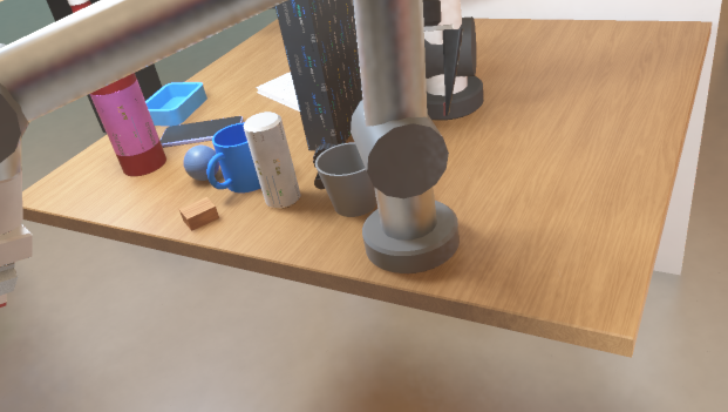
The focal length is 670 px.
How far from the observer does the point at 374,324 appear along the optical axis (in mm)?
1668

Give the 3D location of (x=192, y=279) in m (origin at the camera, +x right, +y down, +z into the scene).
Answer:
(-0.497, 0.215, 1.939)

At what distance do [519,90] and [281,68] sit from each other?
1.726 feet

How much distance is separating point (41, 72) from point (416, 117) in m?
0.372

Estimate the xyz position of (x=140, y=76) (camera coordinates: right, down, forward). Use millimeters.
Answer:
(-860, -495, 2585)

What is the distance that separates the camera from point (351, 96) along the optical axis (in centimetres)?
112.4

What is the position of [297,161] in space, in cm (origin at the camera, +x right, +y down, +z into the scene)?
(-10.8, -7.2, 108.7)

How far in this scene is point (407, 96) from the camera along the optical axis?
70.8 cm

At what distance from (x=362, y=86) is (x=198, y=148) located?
0.422m

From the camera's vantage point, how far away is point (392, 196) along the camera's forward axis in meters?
0.752

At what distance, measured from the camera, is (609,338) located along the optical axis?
2.256 feet

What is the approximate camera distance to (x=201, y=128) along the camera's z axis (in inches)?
48.38

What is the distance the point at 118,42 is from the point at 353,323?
1169 millimetres

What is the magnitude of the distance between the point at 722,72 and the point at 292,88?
1889 millimetres

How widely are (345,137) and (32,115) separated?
1.780 ft

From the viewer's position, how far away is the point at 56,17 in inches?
102.70

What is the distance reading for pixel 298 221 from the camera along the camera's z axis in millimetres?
944

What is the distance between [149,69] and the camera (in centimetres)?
260.4
